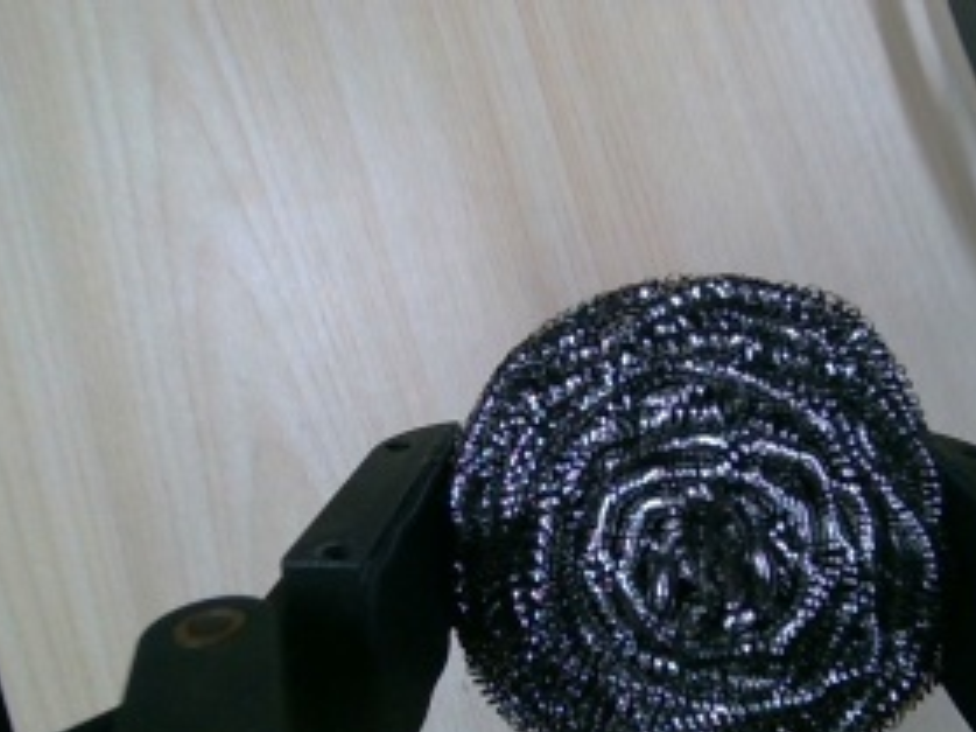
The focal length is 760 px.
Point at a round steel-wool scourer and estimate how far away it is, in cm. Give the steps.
Position in the image: (697, 499)
Endpoints: (460, 541), (935, 541)
Size in pixels = 935 - 460 = 475 px
True size: about 4.3 cm
Depth = focal length * true size / size in pixels = 760 * 4.3 / 475 = 6.9 cm
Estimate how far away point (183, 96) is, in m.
0.165
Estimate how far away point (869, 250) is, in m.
0.156
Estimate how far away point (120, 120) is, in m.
0.165
